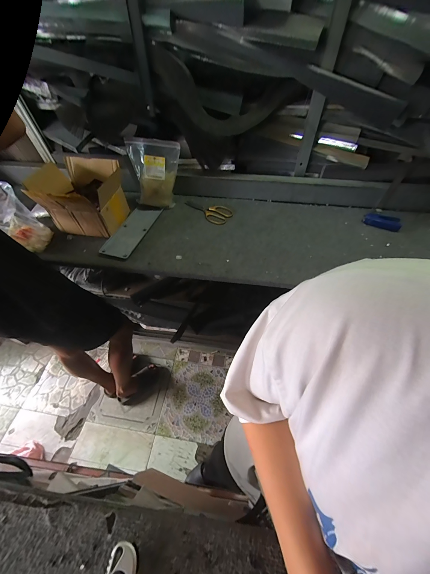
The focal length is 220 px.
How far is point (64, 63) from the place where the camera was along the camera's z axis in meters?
0.71

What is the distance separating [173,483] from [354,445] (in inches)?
33.88

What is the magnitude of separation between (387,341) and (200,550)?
334 mm

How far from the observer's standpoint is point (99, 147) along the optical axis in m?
0.88

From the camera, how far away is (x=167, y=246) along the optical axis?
0.74m

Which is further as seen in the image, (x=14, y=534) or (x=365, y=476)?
(x=14, y=534)

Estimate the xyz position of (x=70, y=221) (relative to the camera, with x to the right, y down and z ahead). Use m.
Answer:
(-0.466, -0.212, 0.724)

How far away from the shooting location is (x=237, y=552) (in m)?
0.26

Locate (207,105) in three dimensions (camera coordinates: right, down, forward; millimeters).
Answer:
(-25, -581, 720)

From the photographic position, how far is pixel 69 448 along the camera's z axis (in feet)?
3.81

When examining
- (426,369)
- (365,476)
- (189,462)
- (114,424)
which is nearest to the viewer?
(426,369)

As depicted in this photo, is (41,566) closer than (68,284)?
Yes

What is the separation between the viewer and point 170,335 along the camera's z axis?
1.40m

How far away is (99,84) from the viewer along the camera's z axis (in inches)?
28.36

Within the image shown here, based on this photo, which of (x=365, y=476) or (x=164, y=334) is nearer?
(x=365, y=476)

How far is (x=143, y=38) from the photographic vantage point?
615 millimetres

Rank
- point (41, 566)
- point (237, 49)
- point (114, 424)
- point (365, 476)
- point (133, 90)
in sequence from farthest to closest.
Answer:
point (114, 424), point (133, 90), point (237, 49), point (41, 566), point (365, 476)

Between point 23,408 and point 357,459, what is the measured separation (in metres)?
1.72

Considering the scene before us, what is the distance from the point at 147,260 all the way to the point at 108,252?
0.416 feet

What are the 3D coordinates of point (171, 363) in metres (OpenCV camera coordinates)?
(-0.268, 0.477, 1.390)

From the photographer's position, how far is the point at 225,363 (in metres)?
1.42

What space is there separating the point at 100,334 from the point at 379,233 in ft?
3.41

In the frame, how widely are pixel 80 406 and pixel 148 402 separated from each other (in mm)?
381
